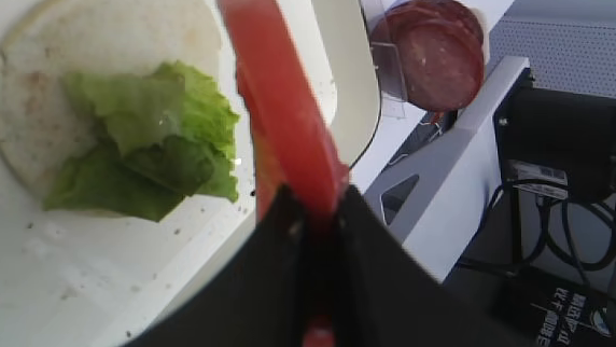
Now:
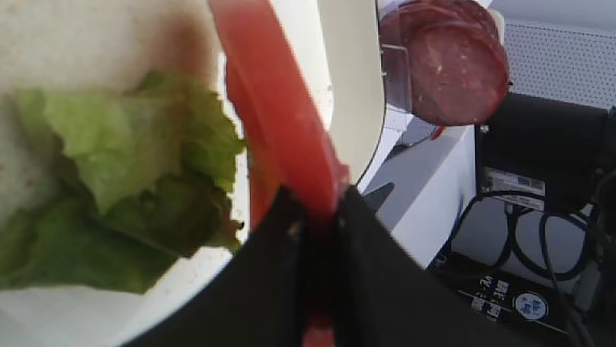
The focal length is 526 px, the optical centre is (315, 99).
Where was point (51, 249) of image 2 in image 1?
[90, 182]
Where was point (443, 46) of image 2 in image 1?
[424, 42]
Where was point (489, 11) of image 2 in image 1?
[472, 9]
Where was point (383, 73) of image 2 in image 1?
[376, 67]
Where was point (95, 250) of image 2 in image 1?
[121, 187]
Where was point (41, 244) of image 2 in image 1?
[83, 178]
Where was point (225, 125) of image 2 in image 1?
[220, 100]
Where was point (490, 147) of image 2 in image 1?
[511, 139]
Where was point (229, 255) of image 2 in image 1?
[244, 217]
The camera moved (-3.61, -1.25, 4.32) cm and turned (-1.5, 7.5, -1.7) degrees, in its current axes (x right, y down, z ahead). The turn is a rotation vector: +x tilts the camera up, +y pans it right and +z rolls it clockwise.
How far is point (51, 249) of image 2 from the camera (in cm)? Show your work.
In image 1: (90, 182)
Lens distortion: small
With the camera's turn undone = (90, 182) rotated by (1.5, -7.5, 1.7) degrees = (2, 165)
Disparity in y = 165 - 249 = -84 px
Pixels from centre = 165 - 99 = 66 px
Depth = (focal length · move down - pixels from centre · move ahead) / disparity = (526 · (-1.25) - 66 · 4.32) / (-84) = (-657.5 - 285.12) / (-84) = -942.62 / (-84) = 11.2 cm
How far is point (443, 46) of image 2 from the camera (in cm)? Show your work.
In image 1: (424, 42)
Lens distortion: small
With the camera's turn undone = (424, 42) rotated by (1.5, -7.5, 1.7) degrees = (356, 31)
Disparity in x = 356 - 443 = -87 px
Pixels from centre = 356 - 315 = 41 px
Depth = (focal length · move right - pixels from centre · move ahead) / disparity = (526 · (-3.61) - 41 · 4.32) / (-87) = (-1898.86 - 177.12) / (-87) = -2075.98 / (-87) = 23.9 cm
